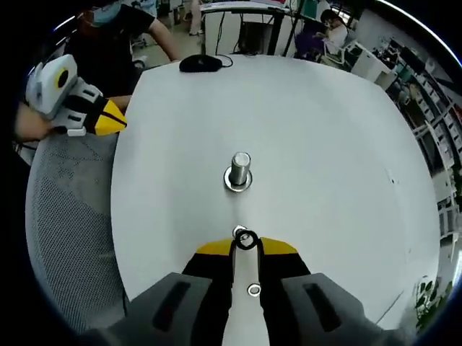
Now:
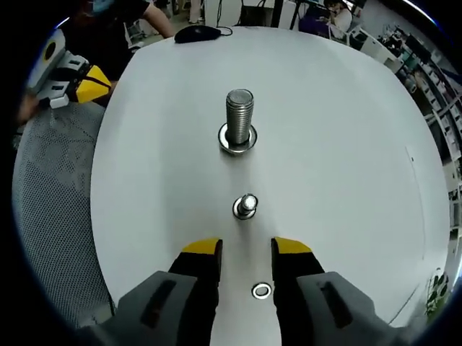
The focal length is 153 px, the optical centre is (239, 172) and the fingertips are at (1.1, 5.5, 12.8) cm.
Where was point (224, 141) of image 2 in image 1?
[227, 181]
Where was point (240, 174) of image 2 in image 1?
[239, 206]
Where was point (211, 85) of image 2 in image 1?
[214, 118]
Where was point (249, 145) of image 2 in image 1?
[246, 185]
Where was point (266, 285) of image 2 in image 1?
[257, 284]
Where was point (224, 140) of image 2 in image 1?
[228, 180]
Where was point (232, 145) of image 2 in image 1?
[233, 185]
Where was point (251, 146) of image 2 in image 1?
[248, 186]
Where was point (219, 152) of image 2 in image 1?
[223, 188]
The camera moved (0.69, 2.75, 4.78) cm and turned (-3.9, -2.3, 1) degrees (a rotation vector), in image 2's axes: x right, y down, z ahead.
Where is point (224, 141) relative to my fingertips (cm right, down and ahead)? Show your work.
Match in image 1: (227, 181)
Lens distortion: small
Without the rotation = (227, 181) rotated by (3.9, 2.3, -1) degrees = (233, 171)
Parallax in y = 171 - 141 = 30 px
Pixels from centre = 171 - 172 = -1 px
Depth = (focal length * move down - pixels from centre * move ahead) / parallax = (153 * 2.75 - (-1) * 4.78) / 30 = (420.75 - (-4.78)) / 30 = 425.53 / 30 = 14.2 cm
Right of the camera = (x - centre x) * depth / focal length = (224 - 239) * 14.2 / 153 = -1.4 cm
Down from the camera = (y - centre y) * depth / focal length = (141 - 172) * 14.2 / 153 = -2.9 cm
From the fingertips = (right, down, depth) - fingertips = (-1.4, -2.9, 14.2) - (1.1, 5.5, 12.8) = (-2.5, -8.4, 1.4) cm
If I closed now, would that point be between the fingertips? no
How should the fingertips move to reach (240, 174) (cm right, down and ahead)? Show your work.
Match in image 1: (239, 206)
Lens distortion: small
Without the rotation = (239, 206) rotated by (3.9, 2.3, -1) degrees = (246, 195)
Parallax in y = 195 - 174 = 21 px
Pixels from centre = 195 - 172 = 23 px
Depth = (focal length * move down - pixels from centre * move ahead) / parallax = (153 * 2.75 - 23 * 4.78) / 21 = (420.75 - 109.94) / 21 = 310.81 / 21 = 14.8 cm
Right of the camera = (x - centre x) * depth / focal length = (240 - 239) * 14.8 / 153 = 0.1 cm
Down from the camera = (y - centre y) * depth / focal length = (174 - 172) * 14.8 / 153 = 0.2 cm
From the fingertips = (right, down, depth) - fingertips = (0.1, 0.2, 14.8) - (1.1, 5.5, 12.8) = (-1.0, -5.3, 2.0) cm
If I closed now, would that point be between the fingertips? no
